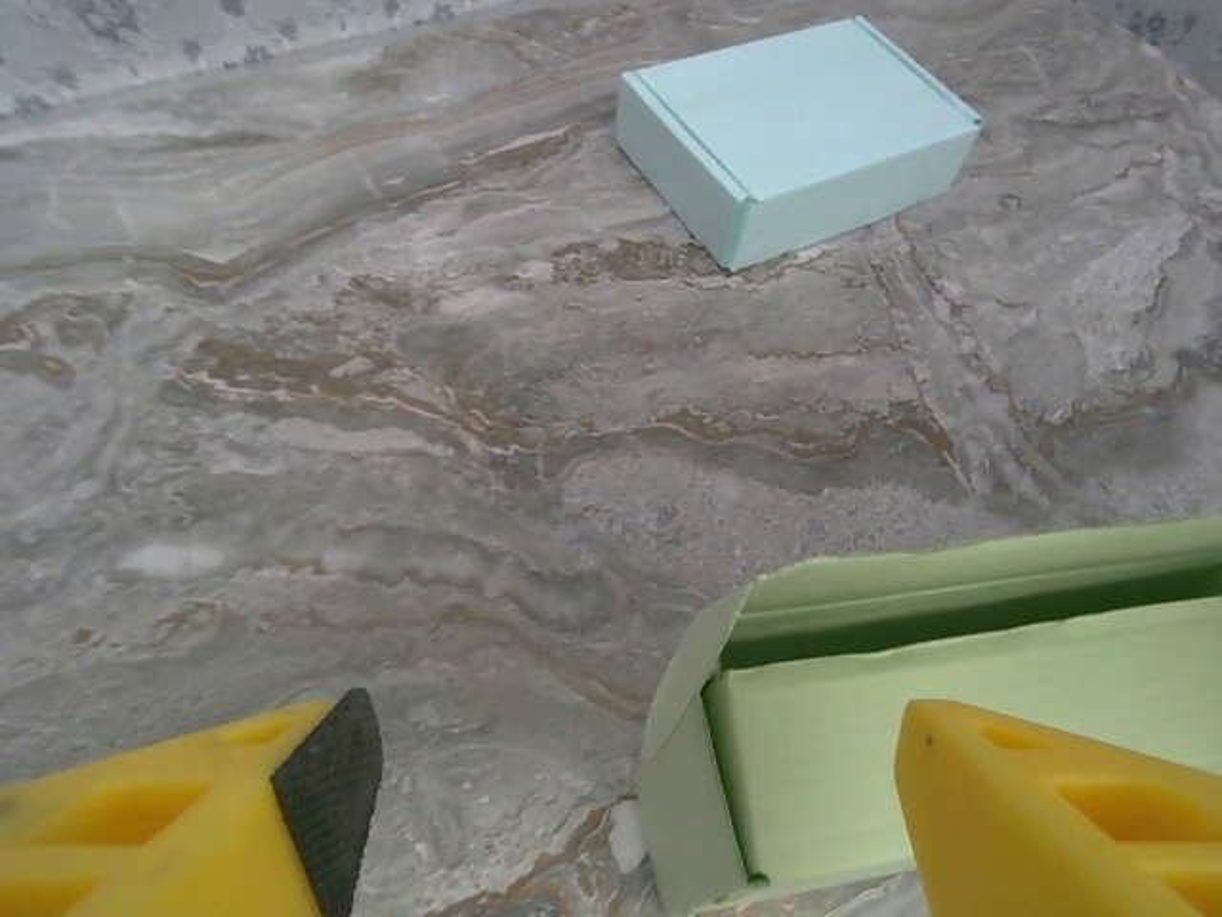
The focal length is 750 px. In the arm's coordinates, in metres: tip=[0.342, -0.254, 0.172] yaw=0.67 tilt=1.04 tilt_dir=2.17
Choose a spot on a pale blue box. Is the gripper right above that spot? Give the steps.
Pale blue box: at (787, 142)
Where the gripper would land: (574, 866)
Offset right in the image ≈ 0.086 m
Offset up in the image ≈ 0.292 m
Image right, in the arm's axes = (cos(yaw), sin(yaw)) = (cos(0.67), sin(0.67)) = (0.784, 0.621)
Image up, in the arm's axes = (-sin(yaw), cos(yaw)) = (-0.621, 0.784)
Move = offset right · image right + offset up · image up = 0.086 · (0.784, 0.621) + 0.292 · (-0.621, 0.784) = (-0.114, 0.282) m
Target = tip + move = (0.342, -0.254) + (-0.114, 0.282) = (0.228, 0.028) m
Distance to move = √((-0.114)² + 0.282²) = 0.304 m
Lined up (within 0.02 m)? 0.304 ≥ 0.02, so no
